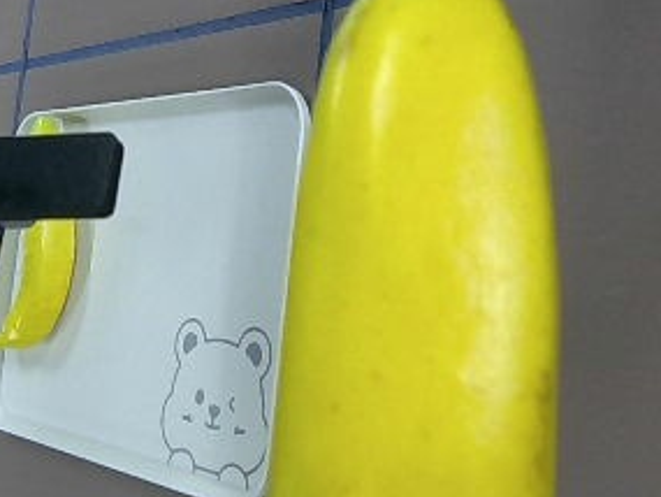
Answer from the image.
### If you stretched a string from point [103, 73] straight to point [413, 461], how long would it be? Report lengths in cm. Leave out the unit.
77.5

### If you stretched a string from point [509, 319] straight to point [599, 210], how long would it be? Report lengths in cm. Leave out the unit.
39.4

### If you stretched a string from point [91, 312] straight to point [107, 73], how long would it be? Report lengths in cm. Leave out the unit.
19.3

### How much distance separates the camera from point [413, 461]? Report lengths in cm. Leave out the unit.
12.9

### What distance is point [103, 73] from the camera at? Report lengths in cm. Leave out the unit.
86.0

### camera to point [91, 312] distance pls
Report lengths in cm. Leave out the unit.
82.5

